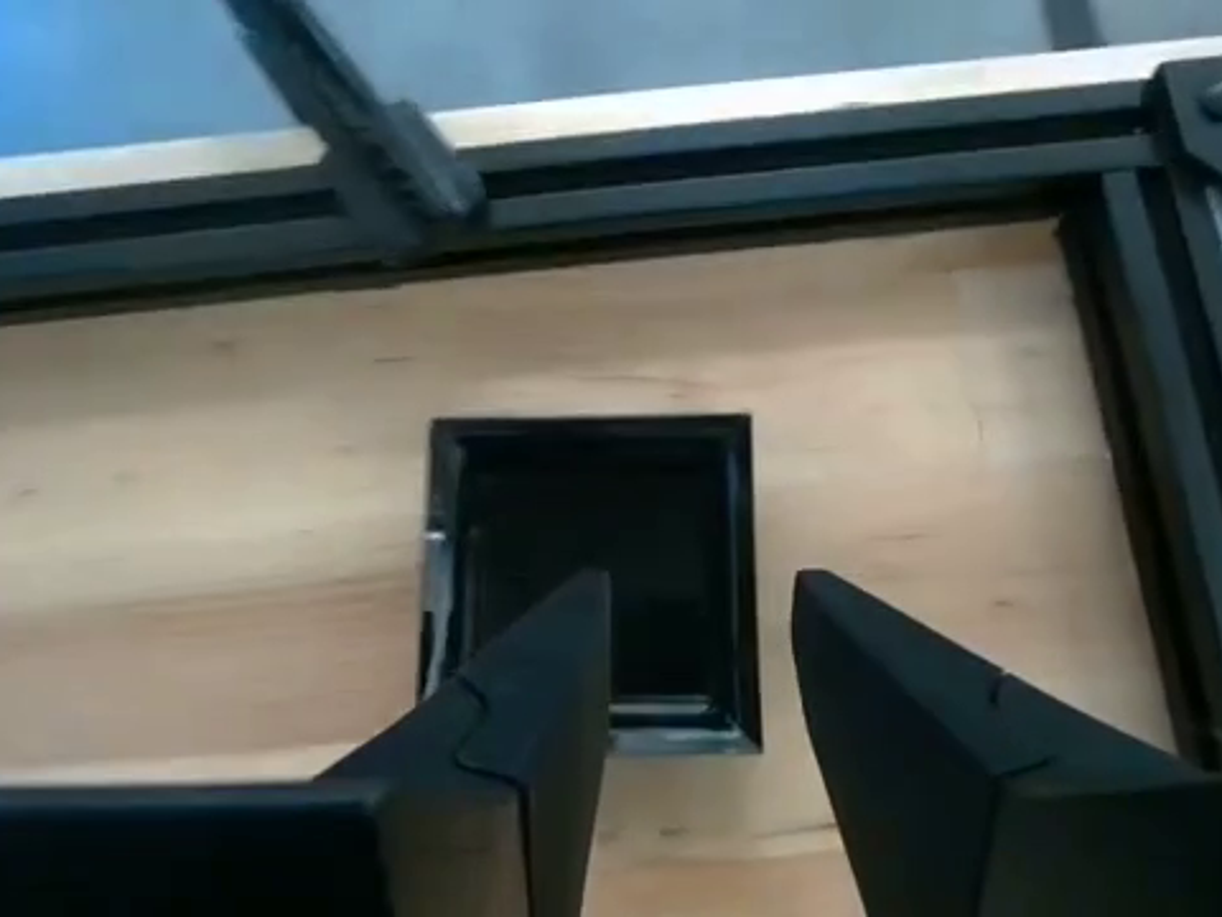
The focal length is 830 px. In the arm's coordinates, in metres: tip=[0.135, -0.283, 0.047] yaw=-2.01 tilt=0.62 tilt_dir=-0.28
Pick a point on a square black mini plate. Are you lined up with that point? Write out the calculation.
Square black mini plate: at (596, 551)
Where the gripper would land, going straight down: (717, 620)
Offset right in the picture ≈ -0.024 m
Offset up in the picture ≈ 0.014 m
Picture right, in the arm's axes = (cos(yaw), sin(yaw)) = (cos(-2.01), sin(-2.01)) = (-0.425, -0.905)
Picture up, in the arm's axes = (-sin(yaw), cos(yaw)) = (0.905, -0.425)
Move = offset right × picture right + offset up × picture up = -0.024 × (-0.425, -0.905) + 0.014 × (0.905, -0.425) = (0.023, 0.016) m
Target = tip + move = (0.135, -0.283) + (0.023, 0.016) = (0.158, -0.267) m
Length of the move = √(0.023² + 0.016²) = 0.028 m
Lined up (within 0.02 m)? 0.028 ≥ 0.02, so no
